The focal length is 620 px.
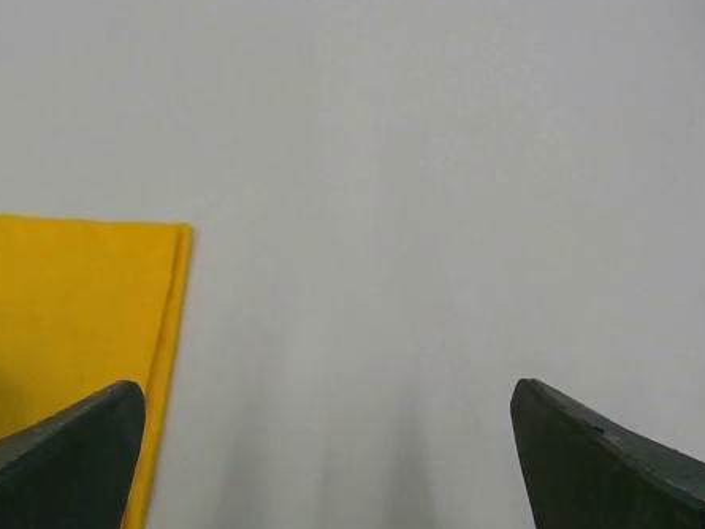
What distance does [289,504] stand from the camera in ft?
0.67

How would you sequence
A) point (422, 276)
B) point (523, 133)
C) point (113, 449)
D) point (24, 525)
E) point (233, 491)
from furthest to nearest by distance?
point (523, 133), point (422, 276), point (233, 491), point (113, 449), point (24, 525)

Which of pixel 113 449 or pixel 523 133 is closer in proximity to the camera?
pixel 113 449

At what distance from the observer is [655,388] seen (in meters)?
0.24

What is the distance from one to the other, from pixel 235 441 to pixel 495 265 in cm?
13.2

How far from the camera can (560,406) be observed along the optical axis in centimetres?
12.6

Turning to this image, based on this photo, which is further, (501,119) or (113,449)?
(501,119)

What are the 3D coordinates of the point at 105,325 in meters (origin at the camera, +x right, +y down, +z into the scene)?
(-0.096, 0.024, 0.238)

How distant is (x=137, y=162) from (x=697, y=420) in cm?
26.2

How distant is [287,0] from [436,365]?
0.806ft

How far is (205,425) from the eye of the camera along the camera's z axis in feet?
0.72

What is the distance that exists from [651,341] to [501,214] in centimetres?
8.4

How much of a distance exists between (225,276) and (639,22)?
0.975ft

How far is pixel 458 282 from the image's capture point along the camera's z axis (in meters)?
0.26

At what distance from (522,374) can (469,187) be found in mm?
97

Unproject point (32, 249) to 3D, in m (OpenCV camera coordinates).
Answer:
(-0.134, -0.006, 0.257)

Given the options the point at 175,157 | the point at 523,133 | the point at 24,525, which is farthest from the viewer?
the point at 523,133

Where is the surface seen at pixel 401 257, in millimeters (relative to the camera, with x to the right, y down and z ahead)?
(21, -3, 268)

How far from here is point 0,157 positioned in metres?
0.29

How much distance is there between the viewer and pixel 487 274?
266 mm

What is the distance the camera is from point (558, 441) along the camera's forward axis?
122mm

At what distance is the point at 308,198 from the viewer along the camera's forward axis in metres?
0.28

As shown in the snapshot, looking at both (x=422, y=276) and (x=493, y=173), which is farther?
(x=493, y=173)
